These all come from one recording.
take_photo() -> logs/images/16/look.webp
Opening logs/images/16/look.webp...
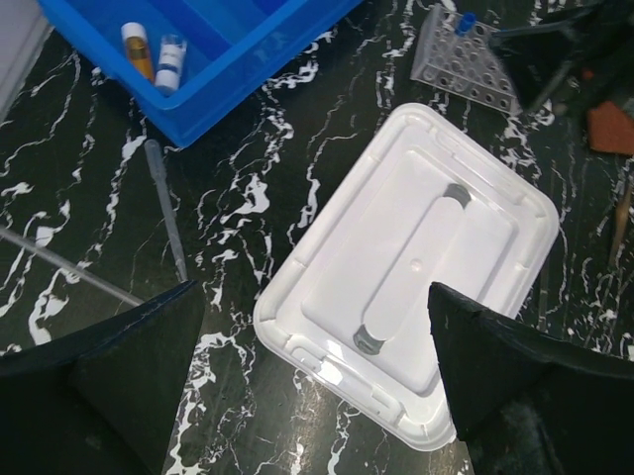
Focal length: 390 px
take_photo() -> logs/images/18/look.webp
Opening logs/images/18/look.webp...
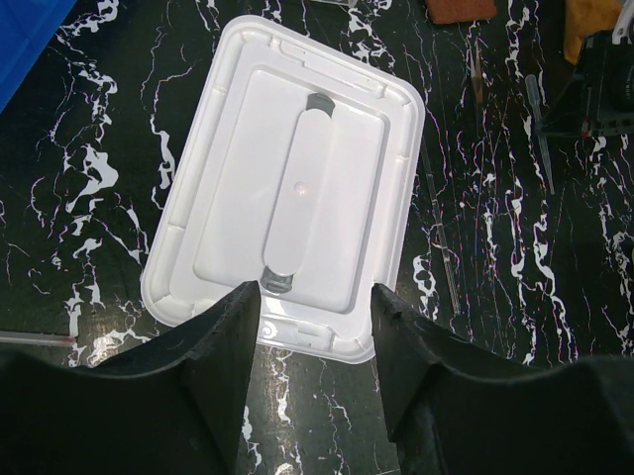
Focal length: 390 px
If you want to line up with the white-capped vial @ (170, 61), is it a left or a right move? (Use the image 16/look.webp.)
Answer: left
